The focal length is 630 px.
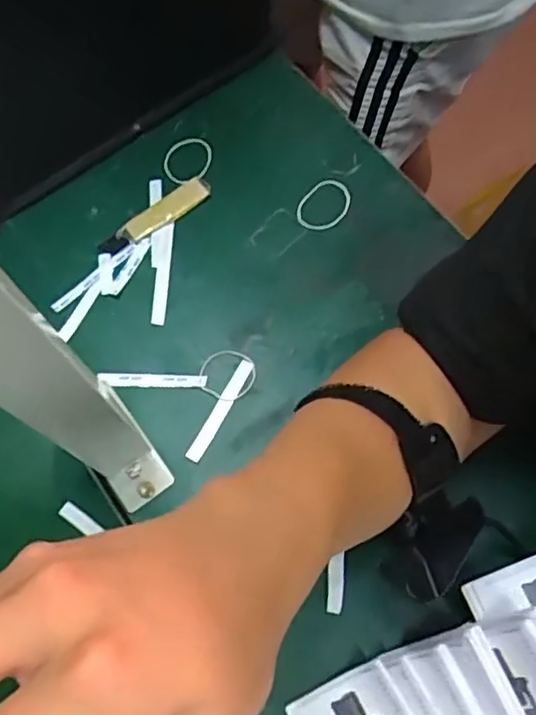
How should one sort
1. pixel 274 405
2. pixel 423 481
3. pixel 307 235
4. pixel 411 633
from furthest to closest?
pixel 307 235
pixel 274 405
pixel 411 633
pixel 423 481

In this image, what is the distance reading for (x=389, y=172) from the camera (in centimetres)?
55.9

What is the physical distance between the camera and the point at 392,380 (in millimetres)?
369

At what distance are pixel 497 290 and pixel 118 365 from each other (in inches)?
11.35

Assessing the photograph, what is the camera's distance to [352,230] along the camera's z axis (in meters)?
0.541

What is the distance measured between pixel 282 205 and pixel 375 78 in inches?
9.60

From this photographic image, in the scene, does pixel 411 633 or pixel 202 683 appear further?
pixel 411 633

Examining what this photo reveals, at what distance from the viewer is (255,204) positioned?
0.542 m

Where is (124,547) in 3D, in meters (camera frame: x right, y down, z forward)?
(-0.048, 0.063, 0.207)

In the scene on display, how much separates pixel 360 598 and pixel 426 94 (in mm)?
564

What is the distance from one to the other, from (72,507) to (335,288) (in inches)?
10.52

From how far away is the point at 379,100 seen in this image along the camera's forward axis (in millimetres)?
710

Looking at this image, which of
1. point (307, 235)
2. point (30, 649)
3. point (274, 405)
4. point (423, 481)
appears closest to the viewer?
point (30, 649)

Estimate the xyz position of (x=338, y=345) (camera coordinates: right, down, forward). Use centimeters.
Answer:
(5.5, -1.0, 50.0)

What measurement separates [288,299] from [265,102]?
0.200m

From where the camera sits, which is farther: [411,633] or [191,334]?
[191,334]

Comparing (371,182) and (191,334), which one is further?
(371,182)

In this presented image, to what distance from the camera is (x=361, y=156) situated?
563 millimetres

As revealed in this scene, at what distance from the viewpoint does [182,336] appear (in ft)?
1.634

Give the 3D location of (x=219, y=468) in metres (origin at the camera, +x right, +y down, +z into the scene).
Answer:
(-0.036, 0.082, 0.462)

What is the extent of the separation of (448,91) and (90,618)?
29.19 inches

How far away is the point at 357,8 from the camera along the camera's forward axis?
0.633 meters

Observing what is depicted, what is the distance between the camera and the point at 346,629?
42.3 centimetres
